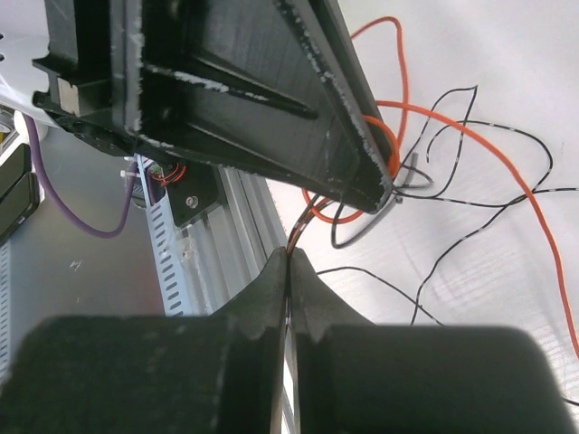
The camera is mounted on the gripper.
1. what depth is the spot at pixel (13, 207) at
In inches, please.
Looks like 23.6 inches.
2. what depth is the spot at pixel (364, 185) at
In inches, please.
Looks like 4.5 inches.
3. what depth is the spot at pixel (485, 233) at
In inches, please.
Looks like 9.7 inches.
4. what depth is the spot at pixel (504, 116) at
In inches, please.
Looks like 10.0 inches.
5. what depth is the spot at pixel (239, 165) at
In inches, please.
Looks like 4.5 inches.
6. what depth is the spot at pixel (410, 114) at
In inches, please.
Looks like 11.5 inches.
